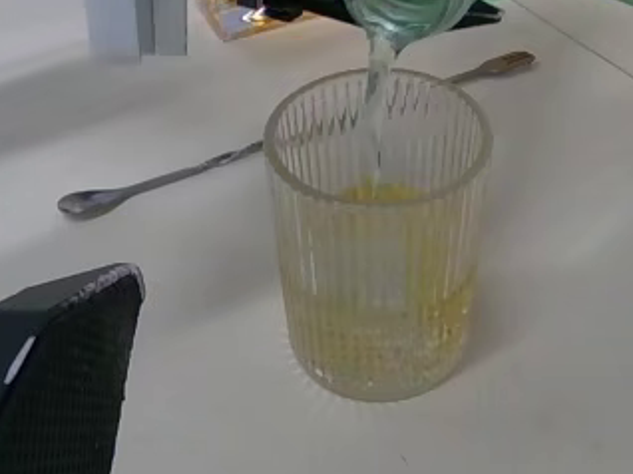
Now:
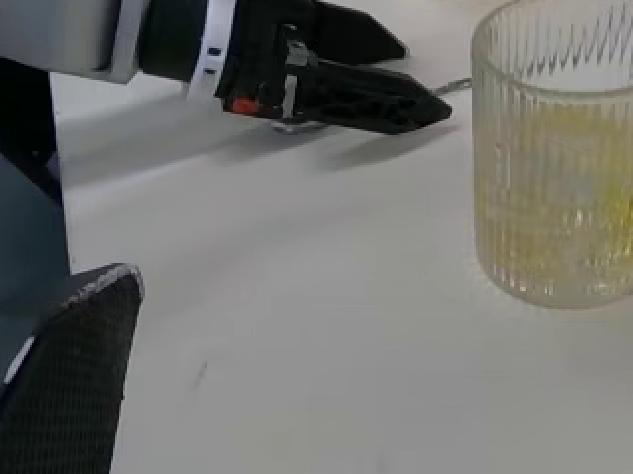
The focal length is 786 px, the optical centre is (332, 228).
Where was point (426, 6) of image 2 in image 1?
[224, 54]
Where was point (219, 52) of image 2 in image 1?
moved
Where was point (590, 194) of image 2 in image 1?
[401, 296]
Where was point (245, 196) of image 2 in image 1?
hidden
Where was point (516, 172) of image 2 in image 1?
[322, 276]
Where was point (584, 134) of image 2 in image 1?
[389, 241]
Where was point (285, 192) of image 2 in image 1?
hidden
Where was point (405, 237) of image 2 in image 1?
[212, 332]
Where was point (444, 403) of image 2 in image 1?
out of view
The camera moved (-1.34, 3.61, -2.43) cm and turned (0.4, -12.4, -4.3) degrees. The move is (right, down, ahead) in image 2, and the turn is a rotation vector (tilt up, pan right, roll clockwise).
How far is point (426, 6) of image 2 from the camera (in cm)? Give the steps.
In image 1: (224, 54)
Lens distortion: small
Without the rotation = (224, 54) rotated by (-0.4, 12.4, 4.3) degrees = (408, 59)
Shift in y = 59 - 6 = 53 px
Pixels from centre = 59 - 228 = -169 px
Depth = (focal length * move down - pixels from centre * move ahead) / shift = (786 * 3.61 - (-169) * (-2.43)) / 53 = (2837.46 - 410.67) / 53 = 2426.79 / 53 = 45.8 cm
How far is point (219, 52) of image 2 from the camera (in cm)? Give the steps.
In image 1: it moved, so can't triangulate
Estimated depth ~ 33.5 cm
